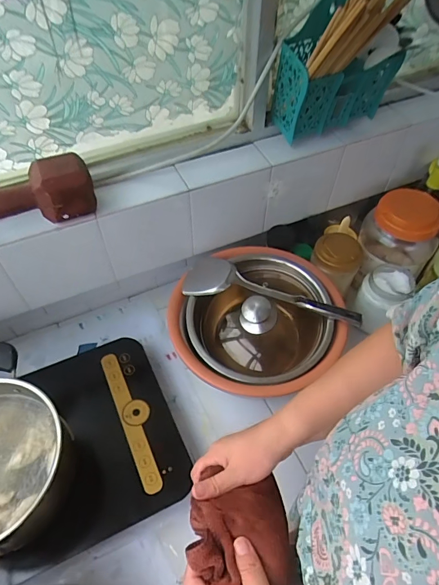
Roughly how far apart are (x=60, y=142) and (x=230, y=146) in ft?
0.900

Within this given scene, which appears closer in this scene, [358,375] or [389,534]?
[389,534]

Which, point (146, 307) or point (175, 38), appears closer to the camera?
point (175, 38)

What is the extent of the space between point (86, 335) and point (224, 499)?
18.75 inches

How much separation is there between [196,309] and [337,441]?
1.275 ft

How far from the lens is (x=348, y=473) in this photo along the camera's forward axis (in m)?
0.294

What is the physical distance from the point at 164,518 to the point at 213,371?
0.230 meters

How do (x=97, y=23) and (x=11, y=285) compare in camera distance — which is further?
(x=11, y=285)

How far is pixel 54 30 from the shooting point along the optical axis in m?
0.491

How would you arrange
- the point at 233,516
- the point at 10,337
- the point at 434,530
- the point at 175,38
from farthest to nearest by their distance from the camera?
1. the point at 10,337
2. the point at 175,38
3. the point at 233,516
4. the point at 434,530

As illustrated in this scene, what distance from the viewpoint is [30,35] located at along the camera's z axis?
482 millimetres

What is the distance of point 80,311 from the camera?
81.6 centimetres

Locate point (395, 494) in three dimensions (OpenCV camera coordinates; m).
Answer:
(0.115, 0.132, 0.255)

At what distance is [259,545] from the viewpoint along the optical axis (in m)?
0.365

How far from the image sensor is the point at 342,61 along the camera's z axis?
0.554 meters

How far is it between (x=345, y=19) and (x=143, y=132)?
0.323m

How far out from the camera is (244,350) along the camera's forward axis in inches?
29.14

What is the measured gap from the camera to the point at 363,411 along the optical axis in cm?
32.6

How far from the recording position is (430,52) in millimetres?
777

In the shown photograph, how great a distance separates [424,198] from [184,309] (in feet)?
1.616

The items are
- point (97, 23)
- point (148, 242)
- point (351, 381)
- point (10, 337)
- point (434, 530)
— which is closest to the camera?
point (434, 530)

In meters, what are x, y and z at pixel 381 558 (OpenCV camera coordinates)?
(0.104, 0.171, 0.250)

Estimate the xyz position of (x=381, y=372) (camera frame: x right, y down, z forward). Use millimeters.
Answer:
(176, 88, 430)
